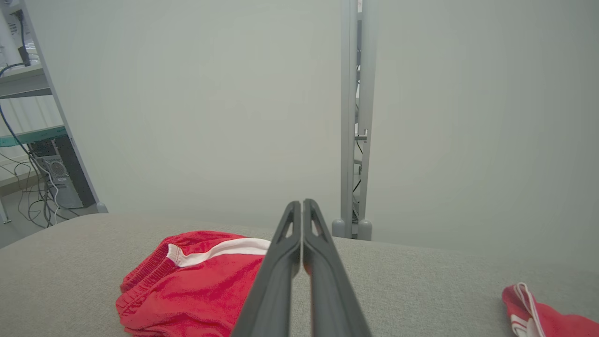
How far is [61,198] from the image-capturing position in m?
1.15

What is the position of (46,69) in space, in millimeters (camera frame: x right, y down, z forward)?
(-823, -322, 710)

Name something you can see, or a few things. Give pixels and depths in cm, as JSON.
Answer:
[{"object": "computer tower", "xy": [61, 177], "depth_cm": 112.3}]

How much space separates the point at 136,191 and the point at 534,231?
3.814 feet

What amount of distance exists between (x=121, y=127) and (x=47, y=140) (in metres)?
0.72

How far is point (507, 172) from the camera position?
496 millimetres

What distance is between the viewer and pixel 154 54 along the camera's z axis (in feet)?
2.02

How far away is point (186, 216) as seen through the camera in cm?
79.3

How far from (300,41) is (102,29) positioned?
0.57 m

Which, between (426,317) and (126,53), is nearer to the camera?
(426,317)

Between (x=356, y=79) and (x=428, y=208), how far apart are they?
0.37m

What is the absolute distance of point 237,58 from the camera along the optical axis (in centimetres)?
57.4

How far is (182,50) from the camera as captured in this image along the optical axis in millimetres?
595

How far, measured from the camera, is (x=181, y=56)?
0.60 metres

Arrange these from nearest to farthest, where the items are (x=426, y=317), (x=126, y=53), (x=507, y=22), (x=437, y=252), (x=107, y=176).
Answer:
(x=426, y=317)
(x=437, y=252)
(x=507, y=22)
(x=126, y=53)
(x=107, y=176)

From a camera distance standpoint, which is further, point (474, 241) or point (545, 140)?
point (474, 241)

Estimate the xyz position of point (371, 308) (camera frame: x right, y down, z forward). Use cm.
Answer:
(8.0, 15.2, 24.7)

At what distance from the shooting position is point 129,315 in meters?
0.23
